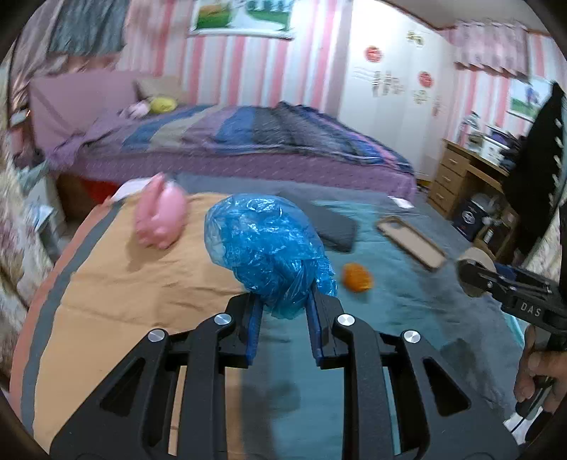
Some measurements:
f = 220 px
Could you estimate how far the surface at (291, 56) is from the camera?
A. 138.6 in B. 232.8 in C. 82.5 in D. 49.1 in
C. 82.5 in
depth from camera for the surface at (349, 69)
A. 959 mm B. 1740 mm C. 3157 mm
B. 1740 mm
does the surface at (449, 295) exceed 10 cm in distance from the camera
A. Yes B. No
A. Yes
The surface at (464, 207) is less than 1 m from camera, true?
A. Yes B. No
B. No
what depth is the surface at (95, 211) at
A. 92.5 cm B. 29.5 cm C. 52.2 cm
B. 29.5 cm
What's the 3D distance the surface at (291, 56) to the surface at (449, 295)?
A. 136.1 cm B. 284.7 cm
B. 284.7 cm
